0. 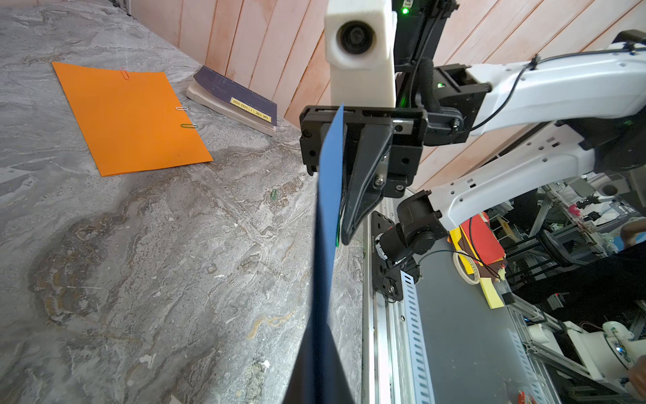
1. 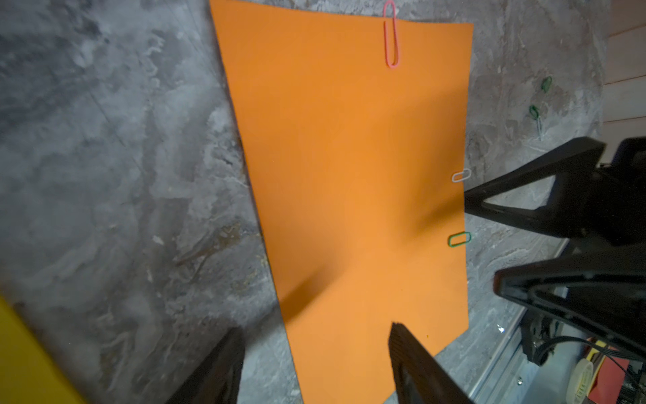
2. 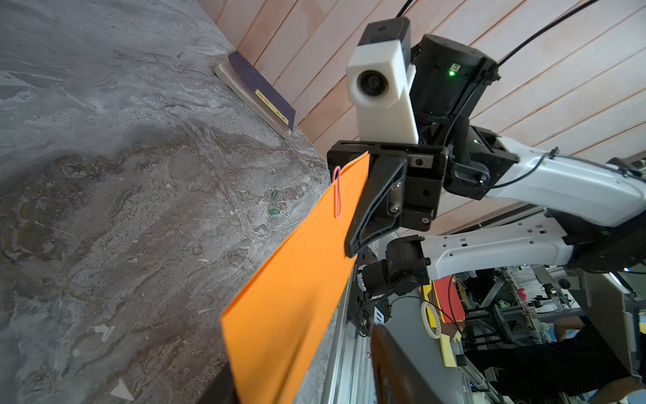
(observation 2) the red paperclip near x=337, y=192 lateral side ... right
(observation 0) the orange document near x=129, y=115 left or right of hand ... left
